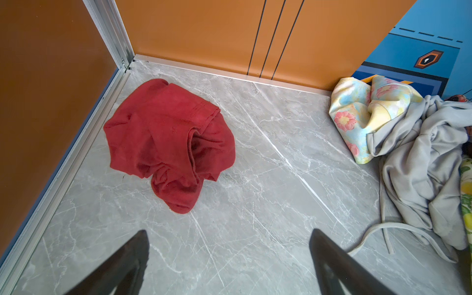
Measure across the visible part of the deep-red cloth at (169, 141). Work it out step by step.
Physical span ≈ 18.3 cm
Edges: (119, 106), (218, 175)
Span in the image = √((218 − 119)² + (175 − 106)²) = 121 px
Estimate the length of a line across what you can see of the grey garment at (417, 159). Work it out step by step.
Physical span ≈ 22.5 cm
Edges: (415, 227), (420, 102)
Span in the image = √((420 − 415)² + (227 − 102)²) = 125 px
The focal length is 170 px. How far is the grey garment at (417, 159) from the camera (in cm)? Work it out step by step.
Distance from the camera = focal length × physical span ÷ span in the image = 170 × 22.5 ÷ 125 = 30.6 cm
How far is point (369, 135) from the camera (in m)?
0.326
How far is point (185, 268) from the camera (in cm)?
24.5
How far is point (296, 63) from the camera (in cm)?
43.6
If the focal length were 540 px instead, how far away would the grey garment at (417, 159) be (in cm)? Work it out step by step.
Distance from the camera = focal length × physical span ÷ span in the image = 540 × 22.5 ÷ 125 = 97.2 cm
